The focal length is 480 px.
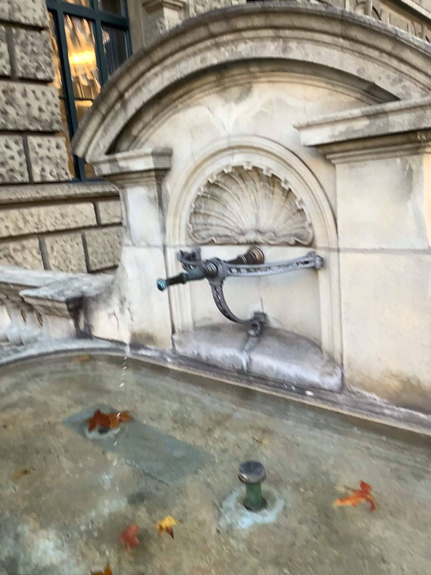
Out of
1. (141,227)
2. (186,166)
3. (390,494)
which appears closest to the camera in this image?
(390,494)

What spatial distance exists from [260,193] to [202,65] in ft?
1.79

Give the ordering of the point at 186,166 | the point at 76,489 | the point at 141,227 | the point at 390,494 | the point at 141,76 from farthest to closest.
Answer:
the point at 141,227 > the point at 186,166 > the point at 141,76 > the point at 76,489 > the point at 390,494

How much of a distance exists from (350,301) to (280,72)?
0.87 meters

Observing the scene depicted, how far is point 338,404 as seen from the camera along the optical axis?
71.9 inches

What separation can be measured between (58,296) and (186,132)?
1364 mm

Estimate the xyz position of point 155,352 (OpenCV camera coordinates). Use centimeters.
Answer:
(-31, 37, 248)

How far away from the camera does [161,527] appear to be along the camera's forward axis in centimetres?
127

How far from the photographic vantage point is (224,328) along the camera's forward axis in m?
2.22

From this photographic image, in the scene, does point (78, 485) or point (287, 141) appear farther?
point (287, 141)

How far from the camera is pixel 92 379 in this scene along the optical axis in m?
2.92

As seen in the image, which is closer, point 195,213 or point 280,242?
point 280,242

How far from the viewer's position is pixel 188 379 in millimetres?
2406

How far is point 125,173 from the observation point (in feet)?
7.53

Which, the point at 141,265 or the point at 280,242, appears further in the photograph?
the point at 141,265

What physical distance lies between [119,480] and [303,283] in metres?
1.01

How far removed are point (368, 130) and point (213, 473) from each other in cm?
165

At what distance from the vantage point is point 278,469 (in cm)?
159

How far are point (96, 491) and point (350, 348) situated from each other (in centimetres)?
99

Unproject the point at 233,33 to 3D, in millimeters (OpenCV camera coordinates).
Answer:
(67, -873, 1683)

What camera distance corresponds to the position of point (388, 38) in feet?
4.30

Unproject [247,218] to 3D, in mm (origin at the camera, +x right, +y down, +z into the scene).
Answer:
(143, -279, 2107)

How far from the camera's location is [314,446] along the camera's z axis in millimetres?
1757
